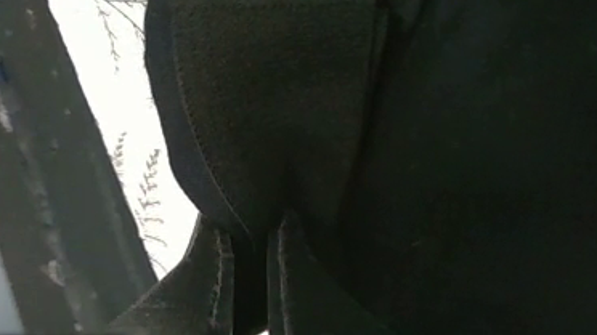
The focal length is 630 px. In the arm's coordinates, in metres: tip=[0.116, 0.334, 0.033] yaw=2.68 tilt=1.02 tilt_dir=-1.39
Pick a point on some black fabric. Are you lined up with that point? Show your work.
Black fabric: at (562, 183)
Where the gripper would land, going straight down: (318, 208)
Gap right in the image ≈ 0.064 m
Gap up in the image ≈ 0.016 m
Image right, in the arm's axes = (cos(yaw), sin(yaw)) = (cos(2.68), sin(2.68)) = (-0.895, 0.445)
Image up, in the arm's axes = (-sin(yaw), cos(yaw)) = (-0.445, -0.895)
Move = gap right × image right + gap up × image up = 0.064 × (-0.895, 0.445) + 0.016 × (-0.445, -0.895) = (-0.064, 0.014) m
Goal = tip + move = (0.116, 0.334) + (-0.064, 0.014) = (0.052, 0.348) m
Length of the move = √((-0.064)² + 0.014²) = 0.066 m
Lined up (within 0.02 m)? 0.066 ≥ 0.02, so no
